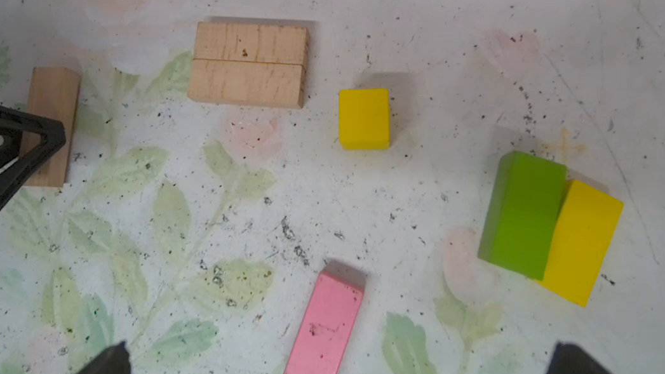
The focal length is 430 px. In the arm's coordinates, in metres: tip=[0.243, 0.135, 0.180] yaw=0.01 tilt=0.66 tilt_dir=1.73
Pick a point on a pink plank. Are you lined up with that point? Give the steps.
Pink plank: at (324, 334)
Going straight down, the gripper lands at: (367, 267)
Gap right in the picture ≈ -0.025 m
Gap up in the picture ≈ -0.033 m
Picture right, in the arm's axes = (cos(yaw), sin(yaw)) = (cos(0.01), sin(0.01)) = (1.000, 0.010)
Picture up, in the arm's axes = (-sin(yaw), cos(yaw)) = (-0.010, 1.000)
Move = gap right × picture right + gap up × picture up = -0.025 × (1.000, 0.010) + (-0.033) × (-0.010, 1.000) = (-0.025, -0.033) m
Target = tip + move = (0.243, 0.135) + (-0.025, -0.033) = (0.218, 0.102) m
Length of the move = √((-0.025)² + (-0.033)²) = 0.041 m
Lined up (within 0.02 m)? 0.041 ≥ 0.02, so no
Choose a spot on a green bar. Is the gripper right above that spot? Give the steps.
Green bar: at (531, 181)
Going straight down, the gripper lands at: (367, 267)
Gap right in the picture ≈ 0.092 m
Gap up in the picture ≈ 0.046 m
Picture right, in the arm's axes = (cos(yaw), sin(yaw)) = (cos(0.01), sin(0.01)) = (1.000, 0.010)
Picture up, in the arm's axes = (-sin(yaw), cos(yaw)) = (-0.010, 1.000)
Move = gap right × picture right + gap up × picture up = 0.092 × (1.000, 0.010) + 0.046 × (-0.010, 1.000) = (0.092, 0.047) m
Target = tip + move = (0.243, 0.135) + (0.092, 0.047) = (0.335, 0.182) m
Length of the move = √(0.092² + 0.047²) = 0.103 m
Lined up (within 0.02 m)? 0.103 ≥ 0.02, so no
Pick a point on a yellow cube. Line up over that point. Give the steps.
Yellow cube: at (362, 105)
Going straight down, the gripper lands at: (367, 267)
Gap right in the picture ≈ -0.001 m
Gap up in the picture ≈ 0.089 m
Picture right, in the arm's axes = (cos(yaw), sin(yaw)) = (cos(0.01), sin(0.01)) = (1.000, 0.010)
Picture up, in the arm's axes = (-sin(yaw), cos(yaw)) = (-0.010, 1.000)
Move = gap right × picture right + gap up × picture up = -0.001 × (1.000, 0.010) + 0.089 × (-0.010, 1.000) = (-0.002, 0.089) m
Target = tip + move = (0.243, 0.135) + (-0.002, 0.089) = (0.241, 0.224) m
Length of the move = √((-0.002)² + 0.089²) = 0.089 m
Lined up to begin with (within 0.02 m)? 0.089 ≥ 0.02, so no
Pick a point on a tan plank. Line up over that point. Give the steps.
Tan plank: at (248, 83)
Going straight down, the gripper lands at: (367, 267)
Gap right in the picture ≈ -0.075 m
Gap up in the picture ≈ 0.108 m
Picture right, in the arm's axes = (cos(yaw), sin(yaw)) = (cos(0.01), sin(0.01)) = (1.000, 0.010)
Picture up, in the arm's axes = (-sin(yaw), cos(yaw)) = (-0.010, 1.000)
Move = gap right × picture right + gap up × picture up = -0.075 × (1.000, 0.010) + 0.108 × (-0.010, 1.000) = (-0.076, 0.107) m
Target = tip + move = (0.243, 0.135) + (-0.076, 0.107) = (0.167, 0.242) m
Length of the move = √((-0.076)² + 0.107²) = 0.131 m
Lined up to begin with (within 0.02 m)? 0.131 ≥ 0.02, so no
